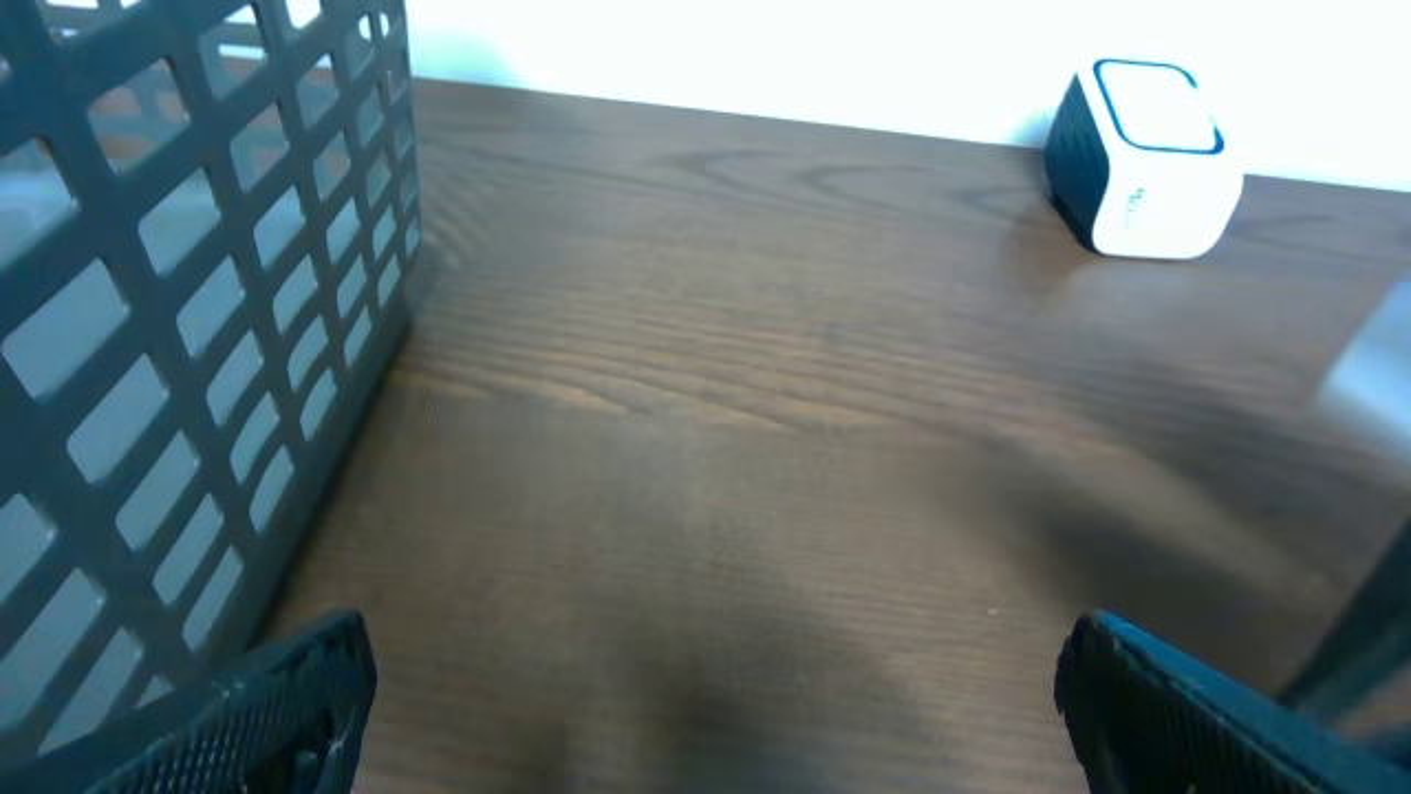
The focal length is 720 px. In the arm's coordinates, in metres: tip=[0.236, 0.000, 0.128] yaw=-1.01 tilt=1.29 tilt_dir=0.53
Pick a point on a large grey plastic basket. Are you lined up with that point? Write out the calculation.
Large grey plastic basket: at (212, 230)
Going straight down, the gripper lands: below the image
Offset right in the image ≈ -0.118 m
Offset up in the image ≈ 0.104 m
Image right, in the arm's axes = (cos(yaw), sin(yaw)) = (cos(-1.01), sin(-1.01)) = (0.532, -0.847)
Image up, in the arm's axes = (-sin(yaw), cos(yaw)) = (0.847, 0.532)
Move = offset right × image right + offset up × image up = -0.118 × (0.532, -0.847) + 0.104 × (0.847, 0.532) = (0.025, 0.155) m
Goal = tip + move = (0.236, 0.000) + (0.025, 0.155) = (0.261, 0.155) m
Distance to move = √(0.025² + 0.155²) = 0.157 m
Lined up (within 0.02 m)? 0.157 ≥ 0.02, so no
